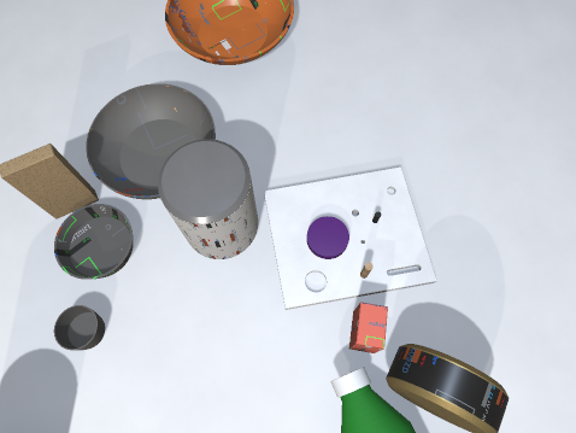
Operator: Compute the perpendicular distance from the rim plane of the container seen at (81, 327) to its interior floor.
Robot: 0.022 m
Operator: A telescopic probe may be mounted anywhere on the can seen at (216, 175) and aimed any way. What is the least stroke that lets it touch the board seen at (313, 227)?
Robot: 0.010 m
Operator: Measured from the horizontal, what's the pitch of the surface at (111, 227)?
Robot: 0 degrees
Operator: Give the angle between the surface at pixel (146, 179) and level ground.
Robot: 0 degrees
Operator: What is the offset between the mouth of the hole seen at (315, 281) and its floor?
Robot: 0.005 m
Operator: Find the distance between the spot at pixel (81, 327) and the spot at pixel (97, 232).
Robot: 0.092 m
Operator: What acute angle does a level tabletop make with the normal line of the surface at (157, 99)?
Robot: 34 degrees
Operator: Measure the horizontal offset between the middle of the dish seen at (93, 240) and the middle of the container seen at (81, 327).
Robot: 0.081 m
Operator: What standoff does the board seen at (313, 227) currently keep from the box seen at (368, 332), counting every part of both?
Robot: 0.012 m
